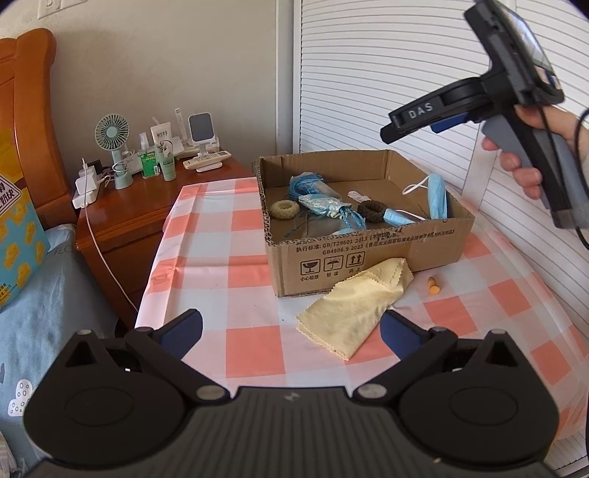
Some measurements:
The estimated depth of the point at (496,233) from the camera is 38.8 cm.
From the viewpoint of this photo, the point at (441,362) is 7.4 cm away.
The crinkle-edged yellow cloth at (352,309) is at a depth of 27.9 cm.
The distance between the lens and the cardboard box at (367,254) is 28.0 cm.
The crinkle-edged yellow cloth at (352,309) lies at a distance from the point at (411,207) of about 22.9 cm.
